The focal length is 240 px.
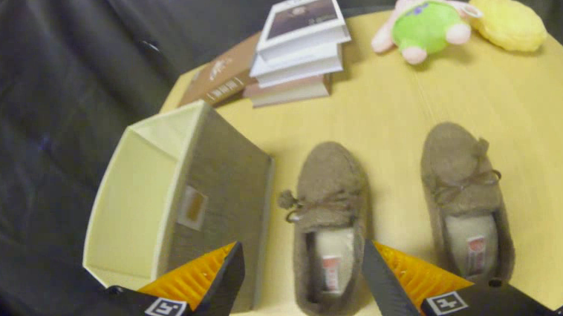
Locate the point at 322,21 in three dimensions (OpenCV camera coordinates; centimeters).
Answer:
(7.0, -28.9, 38.0)

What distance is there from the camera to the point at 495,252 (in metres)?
0.140

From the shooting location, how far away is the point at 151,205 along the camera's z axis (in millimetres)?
382

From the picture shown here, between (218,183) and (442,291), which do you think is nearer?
(442,291)

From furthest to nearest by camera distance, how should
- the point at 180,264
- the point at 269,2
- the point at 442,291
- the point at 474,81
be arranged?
1. the point at 269,2
2. the point at 474,81
3. the point at 180,264
4. the point at 442,291

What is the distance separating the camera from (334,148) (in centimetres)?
28.9

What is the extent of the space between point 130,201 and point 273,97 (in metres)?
0.347

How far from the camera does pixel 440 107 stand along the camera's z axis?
30.8 cm

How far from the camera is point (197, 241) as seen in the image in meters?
0.226

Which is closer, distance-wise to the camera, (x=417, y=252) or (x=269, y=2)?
(x=417, y=252)

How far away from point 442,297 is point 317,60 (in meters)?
0.409

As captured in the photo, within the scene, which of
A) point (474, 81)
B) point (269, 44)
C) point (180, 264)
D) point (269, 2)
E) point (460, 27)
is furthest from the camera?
point (269, 2)

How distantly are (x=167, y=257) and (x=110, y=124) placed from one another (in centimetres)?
80.6

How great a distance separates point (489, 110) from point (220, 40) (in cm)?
92.7

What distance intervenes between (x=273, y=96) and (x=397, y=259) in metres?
0.420

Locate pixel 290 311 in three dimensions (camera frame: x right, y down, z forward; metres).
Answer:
(0.006, 0.228, 0.255)

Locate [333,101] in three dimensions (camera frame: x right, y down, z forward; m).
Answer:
(0.091, -0.116, 0.416)

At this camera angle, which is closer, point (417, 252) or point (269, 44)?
point (417, 252)

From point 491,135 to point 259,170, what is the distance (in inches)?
13.65

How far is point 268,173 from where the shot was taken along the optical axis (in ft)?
1.260

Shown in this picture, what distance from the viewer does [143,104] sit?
0.869 m

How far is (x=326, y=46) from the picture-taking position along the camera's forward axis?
38.6 centimetres

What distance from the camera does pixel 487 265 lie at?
138mm
